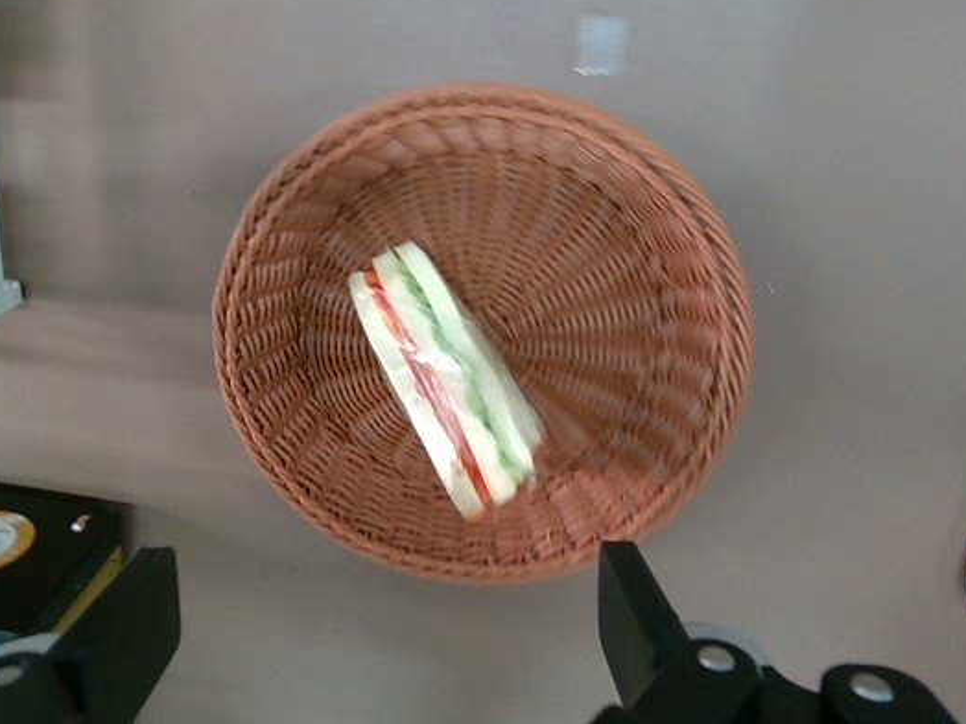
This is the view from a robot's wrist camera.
After exchanging the two side halves of this picture, would the right half contain the part of the basket located at (635, 262)? Return JSON. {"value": "no"}
If the camera panned right, would the basket located at (635, 262)'s distance from the centre of the view grow? Return JSON. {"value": "no"}
